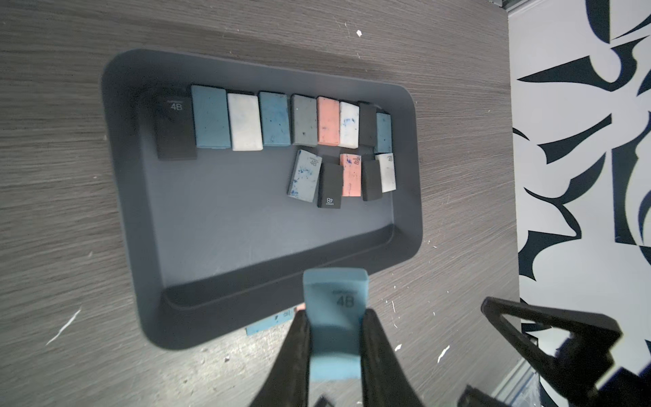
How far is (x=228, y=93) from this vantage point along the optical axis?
7.88 inches

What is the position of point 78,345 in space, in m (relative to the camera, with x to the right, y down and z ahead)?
(-0.175, 0.096, 0.156)

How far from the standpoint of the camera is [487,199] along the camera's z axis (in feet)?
1.451

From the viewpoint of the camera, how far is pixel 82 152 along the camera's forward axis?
0.156 m

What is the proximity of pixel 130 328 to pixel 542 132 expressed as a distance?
71.9cm

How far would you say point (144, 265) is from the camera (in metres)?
0.157

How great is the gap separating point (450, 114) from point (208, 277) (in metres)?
0.400

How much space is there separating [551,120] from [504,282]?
0.333 meters

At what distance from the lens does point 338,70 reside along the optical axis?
260 millimetres

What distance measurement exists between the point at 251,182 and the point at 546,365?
269mm

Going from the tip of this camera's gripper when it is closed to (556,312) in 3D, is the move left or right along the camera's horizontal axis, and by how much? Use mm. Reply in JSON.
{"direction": "right", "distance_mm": 161}

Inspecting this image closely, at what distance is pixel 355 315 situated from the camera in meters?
0.082

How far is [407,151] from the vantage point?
280 mm

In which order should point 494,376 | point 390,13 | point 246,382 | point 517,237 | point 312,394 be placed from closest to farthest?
point 246,382 < point 312,394 < point 390,13 < point 494,376 < point 517,237

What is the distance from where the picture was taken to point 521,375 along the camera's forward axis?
52.5cm

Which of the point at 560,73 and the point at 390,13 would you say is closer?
the point at 390,13

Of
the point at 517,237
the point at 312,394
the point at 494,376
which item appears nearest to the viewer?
the point at 312,394

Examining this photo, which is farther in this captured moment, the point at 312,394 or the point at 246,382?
the point at 312,394

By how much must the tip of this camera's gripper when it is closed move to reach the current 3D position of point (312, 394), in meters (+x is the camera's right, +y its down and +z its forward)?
(-0.021, 0.155, 0.155)

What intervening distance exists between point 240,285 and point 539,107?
0.649 metres

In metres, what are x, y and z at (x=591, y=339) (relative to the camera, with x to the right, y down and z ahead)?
(0.172, 0.089, 0.150)

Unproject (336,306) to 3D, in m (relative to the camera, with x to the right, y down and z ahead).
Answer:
(0.002, 0.037, 0.082)

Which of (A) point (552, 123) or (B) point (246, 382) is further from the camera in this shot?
(A) point (552, 123)

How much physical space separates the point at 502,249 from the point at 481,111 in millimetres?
271

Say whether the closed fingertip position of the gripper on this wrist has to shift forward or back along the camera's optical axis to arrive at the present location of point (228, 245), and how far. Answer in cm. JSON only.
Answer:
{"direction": "forward", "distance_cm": 10.6}

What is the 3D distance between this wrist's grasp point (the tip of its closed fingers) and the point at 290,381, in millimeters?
37

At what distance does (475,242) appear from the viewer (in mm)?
421
